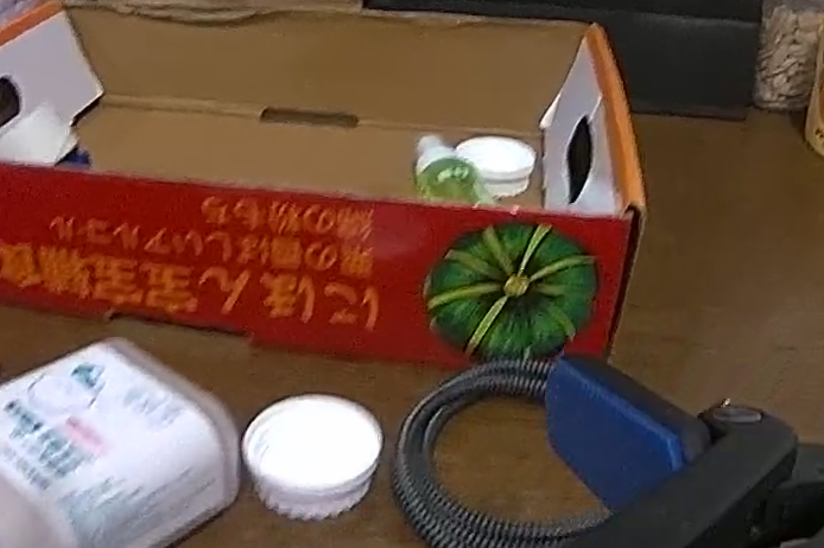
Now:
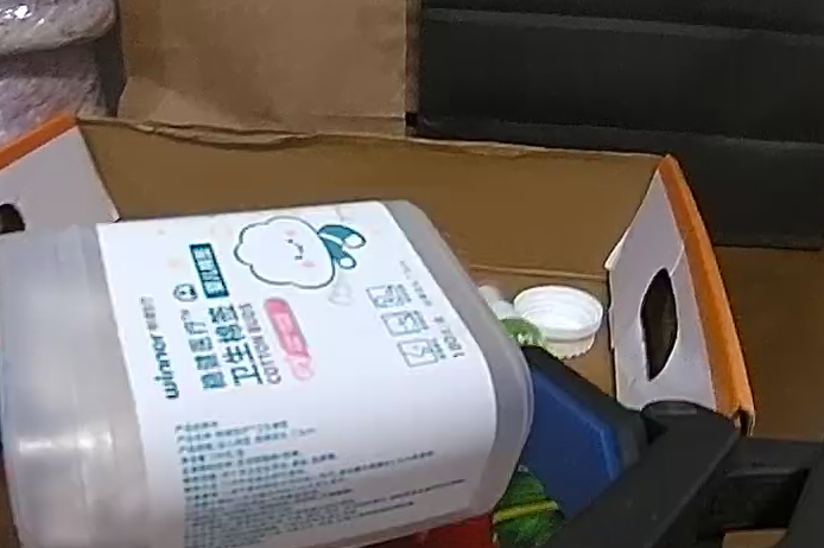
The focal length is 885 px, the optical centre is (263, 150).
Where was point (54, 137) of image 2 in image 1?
[43, 19]
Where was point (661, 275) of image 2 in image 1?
[583, 122]
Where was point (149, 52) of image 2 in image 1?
out of view
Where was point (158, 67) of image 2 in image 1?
out of view
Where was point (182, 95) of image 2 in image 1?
out of view
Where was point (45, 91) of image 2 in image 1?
out of view
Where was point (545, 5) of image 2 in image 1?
out of view
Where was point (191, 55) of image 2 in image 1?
out of view
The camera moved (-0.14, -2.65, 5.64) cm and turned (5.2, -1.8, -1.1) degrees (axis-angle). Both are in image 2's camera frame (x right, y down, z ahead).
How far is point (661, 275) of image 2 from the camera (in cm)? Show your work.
Match in image 1: (583, 122)
Lens distortion: too large to triangulate
Estimated depth ≈ 34.2 cm
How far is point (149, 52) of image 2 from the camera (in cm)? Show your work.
Match in image 1: out of view, so can't triangulate
Estimated depth ≈ 61.7 cm
